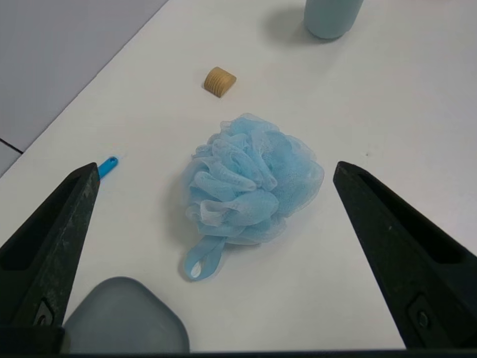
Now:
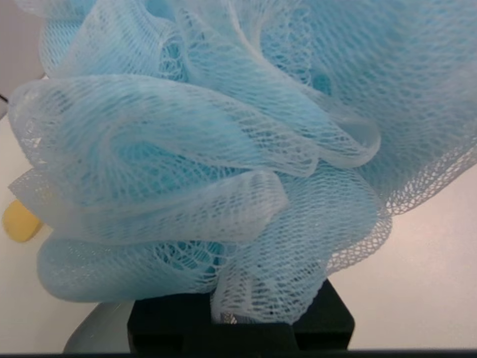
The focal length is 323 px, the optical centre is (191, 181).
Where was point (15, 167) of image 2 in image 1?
[23, 200]
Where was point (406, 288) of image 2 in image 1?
[334, 274]
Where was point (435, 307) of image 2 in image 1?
[359, 289]
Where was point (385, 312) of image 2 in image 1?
[318, 296]
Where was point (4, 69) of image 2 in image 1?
[14, 125]
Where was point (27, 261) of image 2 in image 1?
hidden
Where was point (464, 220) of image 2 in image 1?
hidden
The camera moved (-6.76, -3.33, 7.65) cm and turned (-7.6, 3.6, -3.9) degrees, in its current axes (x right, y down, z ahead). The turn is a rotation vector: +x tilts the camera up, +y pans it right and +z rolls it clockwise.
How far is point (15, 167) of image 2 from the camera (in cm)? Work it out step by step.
Same point in image 1: (23, 200)
Lens distortion: small
Corrected for the turn = (23, 200) rotated by (7.6, -3.6, 3.9) degrees = (-4, 144)
Shift in y = 144 − 167 = -23 px
Pixels from centre = 144 − 181 = -37 px
Depth = (focal length × move down − pixels from centre × move ahead) / shift = (323 × (-3.33) − (-37) × 7.65) / (-23) = (-1075.59 − (-283.05)) / (-23) = -792.54 / (-23) = 34.5 cm
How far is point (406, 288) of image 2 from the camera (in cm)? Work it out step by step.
Same point in image 1: (334, 274)
Lens distortion: small
Corrected for the turn = (334, 274) rotated by (7.6, -3.6, 3.9) degrees = (302, 236)
Shift in x = 302 − 406 = -104 px
Pixels from centre = 302 − 191 = 111 px
Depth = (focal length × move right − pixels from centre × move ahead) / shift = (323 × (-6.76) − 111 × 7.65) / (-104) = (-2183.48 − 849.15) / (-104) = -3032.63 / (-104) = 29.2 cm
